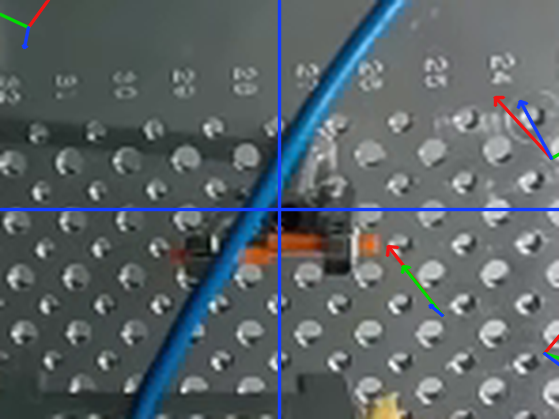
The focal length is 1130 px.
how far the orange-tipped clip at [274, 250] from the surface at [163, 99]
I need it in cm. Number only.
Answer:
16.8
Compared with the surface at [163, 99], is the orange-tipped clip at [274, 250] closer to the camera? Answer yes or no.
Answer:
yes
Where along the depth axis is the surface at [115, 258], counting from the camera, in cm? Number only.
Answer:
38.6
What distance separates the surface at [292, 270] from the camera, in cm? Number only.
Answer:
38.2
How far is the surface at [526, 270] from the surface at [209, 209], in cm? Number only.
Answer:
10.5
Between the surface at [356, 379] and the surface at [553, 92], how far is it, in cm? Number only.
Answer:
11.2
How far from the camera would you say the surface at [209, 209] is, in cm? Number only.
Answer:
38.0
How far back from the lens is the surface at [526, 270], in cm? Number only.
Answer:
37.9
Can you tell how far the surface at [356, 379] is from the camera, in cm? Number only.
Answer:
38.9
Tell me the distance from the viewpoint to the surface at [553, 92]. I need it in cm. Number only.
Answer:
36.9
